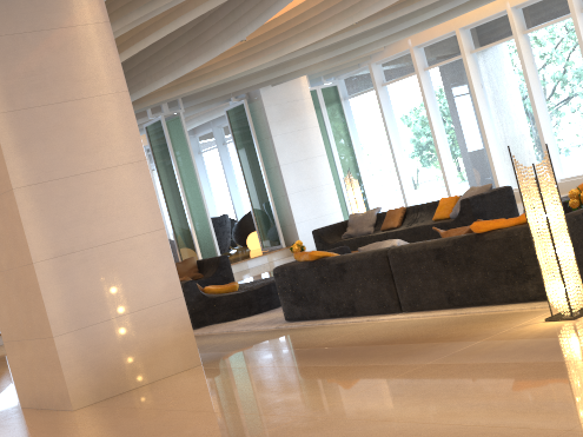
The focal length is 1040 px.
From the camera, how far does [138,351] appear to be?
29.3 ft

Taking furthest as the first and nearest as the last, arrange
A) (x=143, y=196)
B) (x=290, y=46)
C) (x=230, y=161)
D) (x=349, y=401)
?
1. (x=230, y=161)
2. (x=290, y=46)
3. (x=143, y=196)
4. (x=349, y=401)

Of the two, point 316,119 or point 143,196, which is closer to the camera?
point 143,196

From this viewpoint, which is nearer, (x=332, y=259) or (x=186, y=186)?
(x=332, y=259)

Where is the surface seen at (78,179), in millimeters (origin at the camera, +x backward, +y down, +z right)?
(-8829, -327, -1797)

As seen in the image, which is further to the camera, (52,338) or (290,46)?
(290,46)

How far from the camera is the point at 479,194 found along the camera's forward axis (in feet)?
46.8

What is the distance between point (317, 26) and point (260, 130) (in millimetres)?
5806

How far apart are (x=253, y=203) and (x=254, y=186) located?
416mm

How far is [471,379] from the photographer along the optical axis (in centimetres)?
581

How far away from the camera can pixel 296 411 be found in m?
6.21

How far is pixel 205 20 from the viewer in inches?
567

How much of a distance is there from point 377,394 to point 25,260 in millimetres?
3769

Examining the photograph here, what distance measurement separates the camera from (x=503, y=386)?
5.44 meters

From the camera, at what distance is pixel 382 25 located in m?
18.2

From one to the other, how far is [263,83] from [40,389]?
13.1 m

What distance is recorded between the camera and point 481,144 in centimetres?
2058

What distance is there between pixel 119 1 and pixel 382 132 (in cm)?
1228

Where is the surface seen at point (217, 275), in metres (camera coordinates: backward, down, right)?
(-16.47, 0.89, -1.17)

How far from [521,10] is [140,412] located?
44.7 ft

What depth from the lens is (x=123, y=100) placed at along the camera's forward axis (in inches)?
360

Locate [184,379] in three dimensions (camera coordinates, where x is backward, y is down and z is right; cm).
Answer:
(-864, 133, -89)

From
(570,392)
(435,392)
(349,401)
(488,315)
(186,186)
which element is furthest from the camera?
(186,186)
